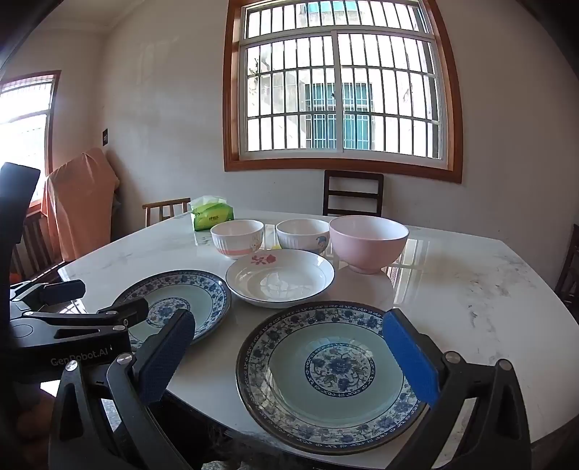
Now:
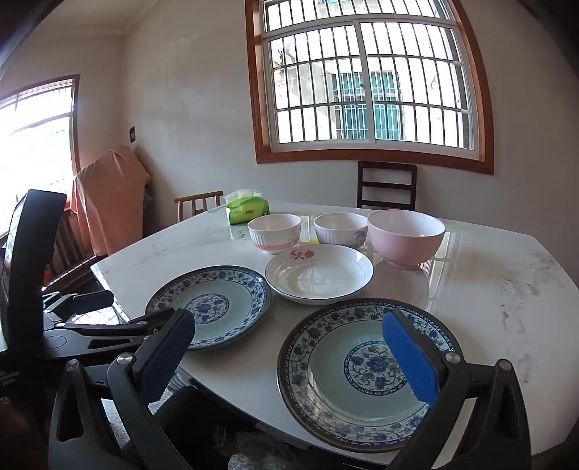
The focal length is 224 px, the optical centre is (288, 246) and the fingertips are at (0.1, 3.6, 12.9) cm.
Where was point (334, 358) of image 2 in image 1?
[294, 360]
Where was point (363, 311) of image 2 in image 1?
[323, 313]
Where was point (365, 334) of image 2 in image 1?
[326, 336]
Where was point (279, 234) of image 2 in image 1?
[241, 239]
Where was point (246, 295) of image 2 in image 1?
[207, 299]
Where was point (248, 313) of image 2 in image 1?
[208, 316]
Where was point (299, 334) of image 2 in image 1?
[258, 336]
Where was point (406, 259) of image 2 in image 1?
[368, 263]
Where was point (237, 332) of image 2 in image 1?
[196, 335]
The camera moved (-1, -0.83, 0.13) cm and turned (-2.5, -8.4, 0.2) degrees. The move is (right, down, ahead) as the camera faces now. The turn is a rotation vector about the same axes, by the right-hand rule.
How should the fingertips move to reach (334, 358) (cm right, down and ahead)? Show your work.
Match in image 1: (294, 360)
Lens distortion: too large to triangulate
Depth ≈ 20.0 cm
Right of the camera ≈ 4.5 cm
Down from the camera ≈ 11.2 cm
Offset = (right, down, depth) - fingertips = (4.5, 11.2, 20.0) - (0.1, 3.6, 12.9) = (4.4, 7.6, 7.1) cm
Is that point where the fingertips would close? no
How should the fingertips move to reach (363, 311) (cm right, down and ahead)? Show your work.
Match in image 1: (323, 313)
Lens distortion: small
With the camera's turn undone = (323, 313) rotated by (2.5, 8.4, -0.2) degrees = (357, 304)
Shift in y = 304 - 311 = -7 px, too small to triangulate
Depth ≈ 24.5 cm
Right of the camera ≈ 8.8 cm
Down from the camera ≈ 7.6 cm
Offset = (right, down, depth) - fingertips = (8.8, 7.6, 24.5) - (0.1, 3.6, 12.9) = (8.7, 4.0, 11.6) cm
Is that point where the fingertips would close? no
